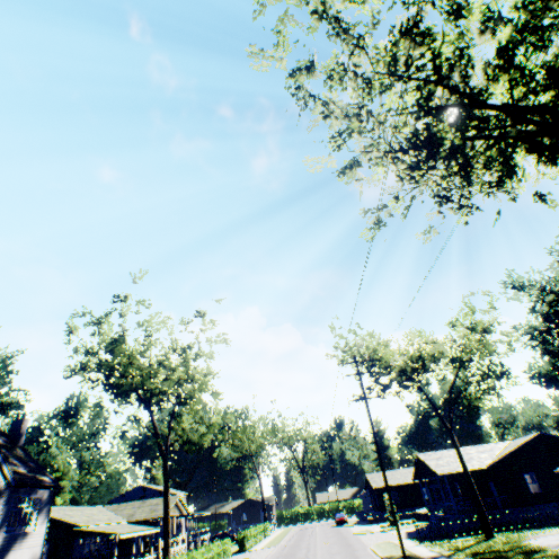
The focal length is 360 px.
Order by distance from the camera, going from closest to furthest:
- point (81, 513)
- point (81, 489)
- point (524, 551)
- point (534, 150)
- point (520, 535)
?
point (534, 150), point (524, 551), point (520, 535), point (81, 513), point (81, 489)

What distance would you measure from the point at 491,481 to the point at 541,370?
20.0m

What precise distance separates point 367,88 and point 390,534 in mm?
42229

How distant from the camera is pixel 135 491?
217 ft

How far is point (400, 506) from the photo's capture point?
5792 cm

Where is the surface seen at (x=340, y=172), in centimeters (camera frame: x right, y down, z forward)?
(265, -466, 1558)

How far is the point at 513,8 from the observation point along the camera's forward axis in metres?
8.73

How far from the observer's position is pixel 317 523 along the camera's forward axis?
74.2 metres

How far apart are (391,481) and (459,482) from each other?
1776 centimetres

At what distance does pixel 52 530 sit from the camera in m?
35.2

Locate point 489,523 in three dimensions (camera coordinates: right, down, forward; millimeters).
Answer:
(15520, 17995, 27423)

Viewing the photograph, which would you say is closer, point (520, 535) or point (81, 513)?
point (520, 535)

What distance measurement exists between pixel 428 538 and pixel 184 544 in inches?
1400

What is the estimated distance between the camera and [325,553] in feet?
101

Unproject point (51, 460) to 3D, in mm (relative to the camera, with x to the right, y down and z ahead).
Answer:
(-41149, 32385, 65217)

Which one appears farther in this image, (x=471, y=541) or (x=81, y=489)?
(x=81, y=489)

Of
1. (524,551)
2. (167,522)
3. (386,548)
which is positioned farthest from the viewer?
(167,522)

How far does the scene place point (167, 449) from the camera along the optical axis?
111ft

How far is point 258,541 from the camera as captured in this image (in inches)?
1955

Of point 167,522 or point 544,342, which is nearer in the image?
point 167,522

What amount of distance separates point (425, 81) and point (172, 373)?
110ft

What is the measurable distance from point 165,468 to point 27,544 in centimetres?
1100

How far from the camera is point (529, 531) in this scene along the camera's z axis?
90.1ft
